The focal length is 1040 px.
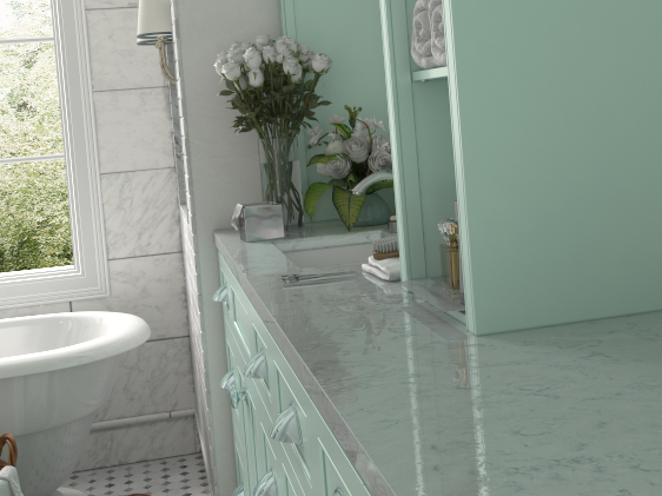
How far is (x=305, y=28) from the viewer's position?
3549 mm

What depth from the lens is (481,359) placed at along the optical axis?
1580mm

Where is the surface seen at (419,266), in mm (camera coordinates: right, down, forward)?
(184, 38, 2166)

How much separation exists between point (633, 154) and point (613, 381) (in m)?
0.50

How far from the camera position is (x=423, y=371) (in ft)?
5.07

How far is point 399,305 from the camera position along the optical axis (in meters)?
2.05

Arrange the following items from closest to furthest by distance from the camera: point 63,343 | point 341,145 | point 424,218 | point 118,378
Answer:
1. point 424,218
2. point 341,145
3. point 63,343
4. point 118,378

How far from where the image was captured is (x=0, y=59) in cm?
943

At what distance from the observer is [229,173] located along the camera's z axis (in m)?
3.62

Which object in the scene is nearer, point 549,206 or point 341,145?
point 549,206

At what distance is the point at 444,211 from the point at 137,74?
2854 millimetres

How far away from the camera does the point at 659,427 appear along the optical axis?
3.96 feet

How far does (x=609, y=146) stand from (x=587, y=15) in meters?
0.23

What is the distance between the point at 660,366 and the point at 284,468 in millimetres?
945

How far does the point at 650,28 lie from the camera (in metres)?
1.73

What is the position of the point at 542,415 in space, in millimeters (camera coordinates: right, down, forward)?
(259, 204, 1291)

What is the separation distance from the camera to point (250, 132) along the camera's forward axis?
362 cm

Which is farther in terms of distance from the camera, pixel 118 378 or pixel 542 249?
pixel 118 378

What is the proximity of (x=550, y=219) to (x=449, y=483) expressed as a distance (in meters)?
0.73

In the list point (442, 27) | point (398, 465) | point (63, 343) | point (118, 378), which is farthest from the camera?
point (118, 378)

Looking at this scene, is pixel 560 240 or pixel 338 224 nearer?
pixel 560 240

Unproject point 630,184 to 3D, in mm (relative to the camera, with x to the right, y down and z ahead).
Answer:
(512, -107, 1753)

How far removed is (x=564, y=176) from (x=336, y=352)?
48cm
